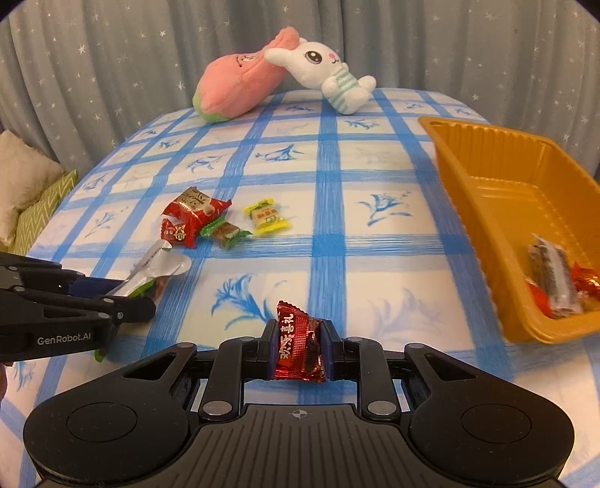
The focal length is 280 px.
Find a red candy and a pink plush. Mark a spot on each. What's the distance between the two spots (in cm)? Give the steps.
Red candy: at (299, 361), depth: about 12.9 cm
Pink plush: at (234, 83), depth: about 40.9 cm
Gap in the image plane: about 37.1 cm
Depth gap = 40.9 - 12.9 = 28.0 cm
Total distance = sqrt(gap in the image plane^2 + depth gap^2) = sqrt(37.1^2 + 28.0^2) = 46.5 cm
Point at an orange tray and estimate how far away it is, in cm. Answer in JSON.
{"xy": [513, 185], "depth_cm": 27.2}
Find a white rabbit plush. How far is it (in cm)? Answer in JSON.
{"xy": [315, 67], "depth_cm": 37.5}
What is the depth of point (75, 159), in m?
0.802
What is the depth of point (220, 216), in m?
0.279
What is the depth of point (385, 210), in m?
0.260
